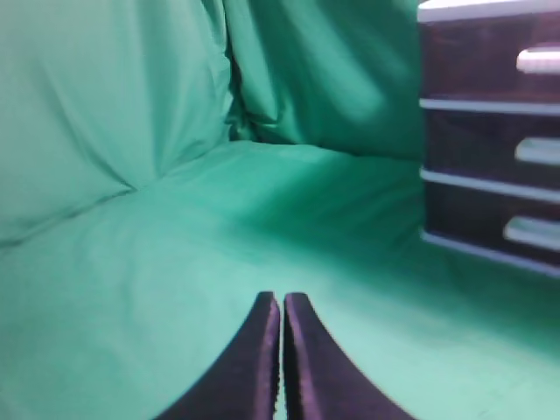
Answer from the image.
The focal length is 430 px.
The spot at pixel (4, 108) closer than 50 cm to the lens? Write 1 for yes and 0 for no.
0

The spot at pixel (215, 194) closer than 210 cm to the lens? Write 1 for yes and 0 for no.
1

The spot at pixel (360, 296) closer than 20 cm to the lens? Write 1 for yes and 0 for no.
0

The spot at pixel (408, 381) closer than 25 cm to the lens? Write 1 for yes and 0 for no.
0

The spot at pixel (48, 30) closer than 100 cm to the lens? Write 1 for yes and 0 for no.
1

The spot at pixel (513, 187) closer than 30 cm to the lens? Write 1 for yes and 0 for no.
0

